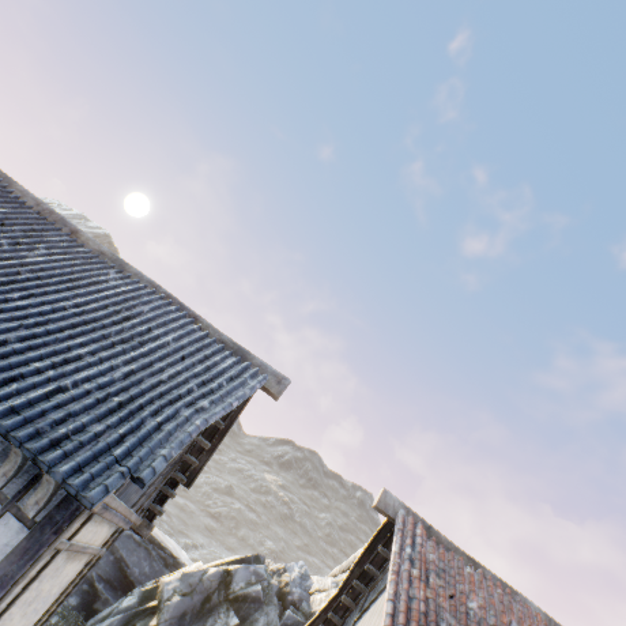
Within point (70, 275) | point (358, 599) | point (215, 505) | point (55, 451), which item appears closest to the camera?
point (55, 451)

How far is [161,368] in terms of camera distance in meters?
6.47

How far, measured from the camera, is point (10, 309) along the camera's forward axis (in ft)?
19.3

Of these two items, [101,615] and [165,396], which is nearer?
[165,396]

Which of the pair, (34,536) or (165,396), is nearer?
(34,536)

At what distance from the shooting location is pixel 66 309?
652cm

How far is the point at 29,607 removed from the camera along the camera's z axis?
5.63m

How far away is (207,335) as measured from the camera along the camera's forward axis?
7.93 metres

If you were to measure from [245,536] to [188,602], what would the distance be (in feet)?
177

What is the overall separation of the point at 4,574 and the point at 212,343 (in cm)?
408

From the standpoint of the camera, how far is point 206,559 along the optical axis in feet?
151

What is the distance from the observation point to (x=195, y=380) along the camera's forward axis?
672 centimetres

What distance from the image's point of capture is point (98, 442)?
4.88m

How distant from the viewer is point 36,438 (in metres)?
4.53

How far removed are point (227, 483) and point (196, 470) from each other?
71802 millimetres

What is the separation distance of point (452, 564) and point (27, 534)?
248 inches

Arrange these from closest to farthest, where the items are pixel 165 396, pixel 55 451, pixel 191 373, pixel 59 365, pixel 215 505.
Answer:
pixel 55 451, pixel 59 365, pixel 165 396, pixel 191 373, pixel 215 505

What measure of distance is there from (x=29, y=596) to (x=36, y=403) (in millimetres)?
2410

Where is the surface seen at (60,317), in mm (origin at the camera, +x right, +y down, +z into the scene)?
(-3543, 58, 6265)

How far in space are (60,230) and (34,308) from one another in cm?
278

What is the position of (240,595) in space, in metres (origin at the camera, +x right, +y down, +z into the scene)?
(-2.14, 8.41, 13.41)

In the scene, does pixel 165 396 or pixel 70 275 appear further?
pixel 70 275

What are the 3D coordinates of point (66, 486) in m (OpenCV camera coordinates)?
(-2.36, 1.66, 4.34)
